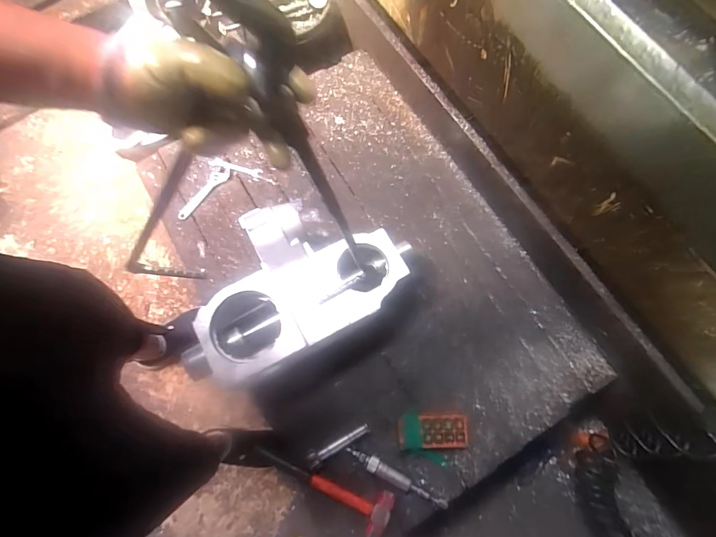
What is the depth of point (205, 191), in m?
1.086
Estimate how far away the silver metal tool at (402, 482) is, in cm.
86.7
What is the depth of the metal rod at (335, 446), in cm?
88.8
